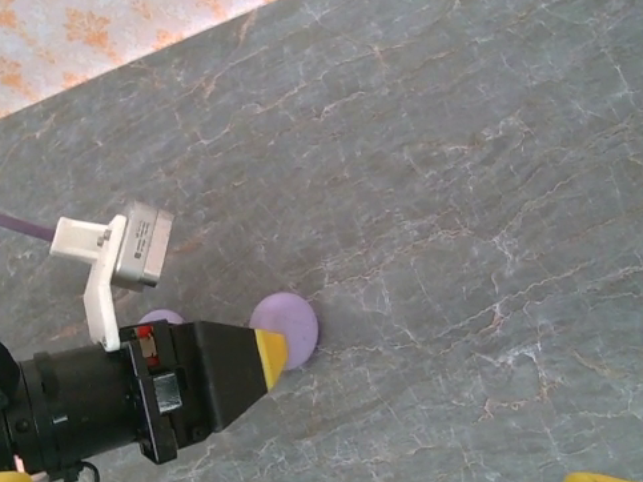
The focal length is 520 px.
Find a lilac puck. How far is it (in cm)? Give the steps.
Pixel: (284, 312)
Edge pixels: (265, 298), (312, 352)
Span in the image = √((312 − 265)² + (352 − 298)²) = 72 px
Real span ≈ 5.0 cm
Depth = focal length × real span / span in the image = 520 × 5.0 / 72 = 36.1 cm
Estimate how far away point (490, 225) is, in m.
0.327
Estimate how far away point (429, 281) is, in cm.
33.3
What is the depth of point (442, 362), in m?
0.311
